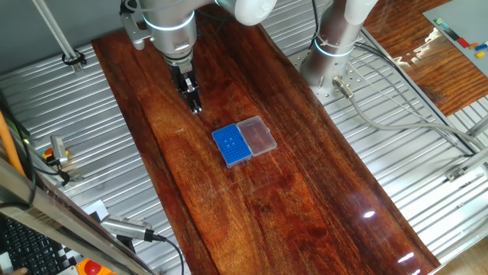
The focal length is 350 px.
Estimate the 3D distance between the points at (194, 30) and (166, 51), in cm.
7.2
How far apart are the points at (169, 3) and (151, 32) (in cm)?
10.0
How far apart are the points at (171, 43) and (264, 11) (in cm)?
20.0
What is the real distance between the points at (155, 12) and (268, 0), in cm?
20.5
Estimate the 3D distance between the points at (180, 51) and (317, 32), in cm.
50.5
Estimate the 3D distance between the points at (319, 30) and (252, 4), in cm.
49.5
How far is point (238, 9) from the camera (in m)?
0.62
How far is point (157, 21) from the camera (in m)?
0.66
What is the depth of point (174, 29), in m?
0.69
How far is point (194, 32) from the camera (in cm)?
74.1
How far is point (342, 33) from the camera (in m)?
1.00
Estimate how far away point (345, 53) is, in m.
1.08
